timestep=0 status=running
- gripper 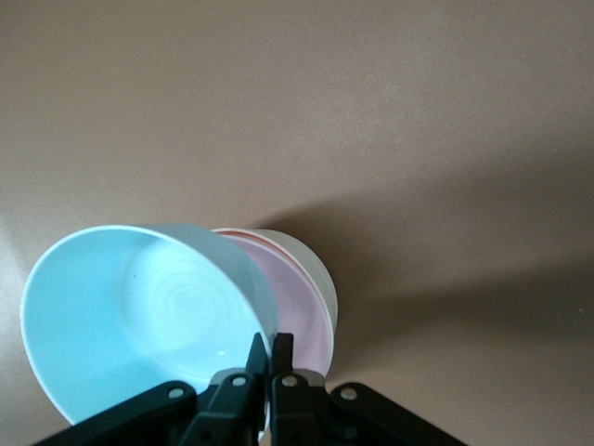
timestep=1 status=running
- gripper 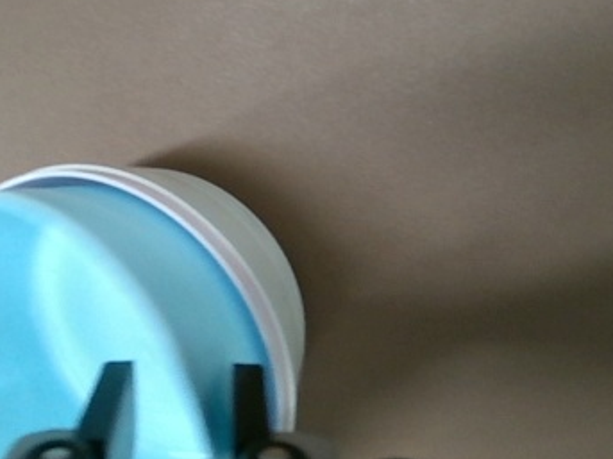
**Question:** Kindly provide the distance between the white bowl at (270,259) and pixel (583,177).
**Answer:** 8.7 centimeters

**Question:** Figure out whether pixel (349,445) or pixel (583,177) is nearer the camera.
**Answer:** pixel (583,177)

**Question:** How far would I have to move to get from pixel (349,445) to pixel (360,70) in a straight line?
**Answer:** 12.1 centimeters

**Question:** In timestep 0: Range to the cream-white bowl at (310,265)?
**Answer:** 21.5 centimeters

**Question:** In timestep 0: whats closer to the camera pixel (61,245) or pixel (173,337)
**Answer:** pixel (61,245)

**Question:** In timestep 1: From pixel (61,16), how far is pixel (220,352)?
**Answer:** 13.3 centimeters

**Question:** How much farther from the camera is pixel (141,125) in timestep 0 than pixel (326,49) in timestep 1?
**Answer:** 7.7 centimeters

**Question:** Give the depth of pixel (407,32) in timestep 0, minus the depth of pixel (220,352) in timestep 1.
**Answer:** 2.5 centimeters

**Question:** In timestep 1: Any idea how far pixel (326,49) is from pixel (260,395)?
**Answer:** 10.3 centimeters

